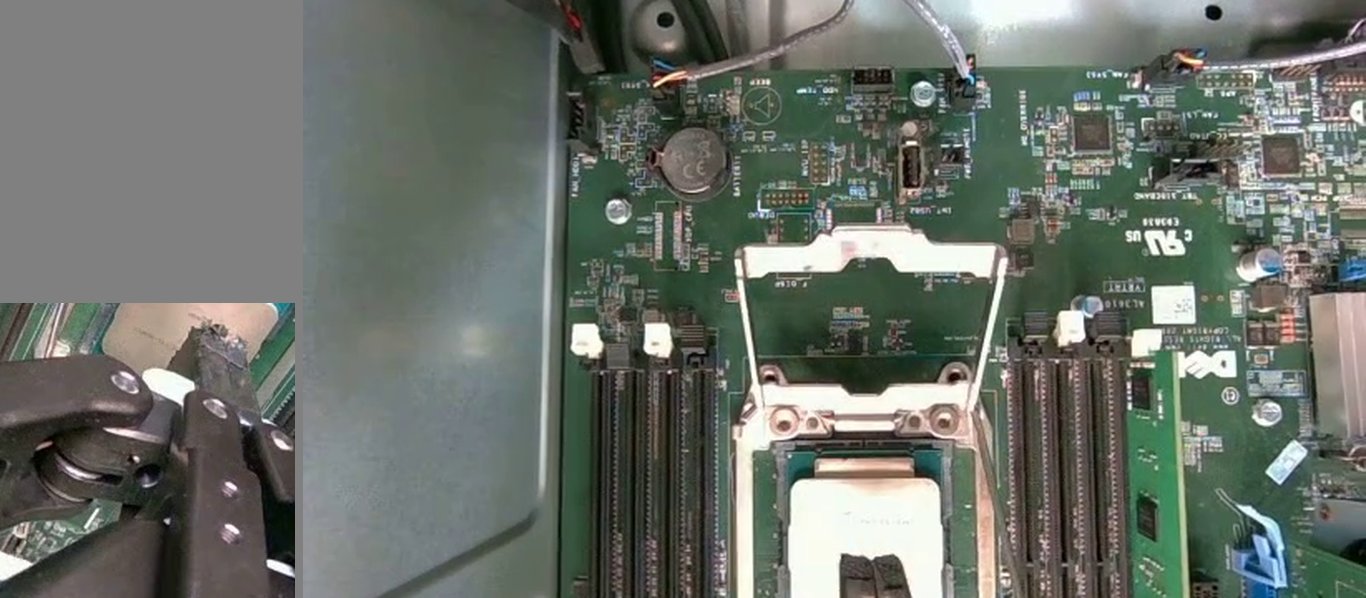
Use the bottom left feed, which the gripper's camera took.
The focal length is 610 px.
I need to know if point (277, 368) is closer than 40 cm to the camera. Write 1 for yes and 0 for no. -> 1
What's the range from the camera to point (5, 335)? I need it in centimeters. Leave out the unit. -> 18.8
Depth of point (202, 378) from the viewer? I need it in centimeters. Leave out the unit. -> 13.9
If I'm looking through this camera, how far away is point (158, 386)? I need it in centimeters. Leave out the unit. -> 13.4
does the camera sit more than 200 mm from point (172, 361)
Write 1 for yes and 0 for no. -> 0
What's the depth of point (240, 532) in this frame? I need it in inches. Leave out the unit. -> 3.3
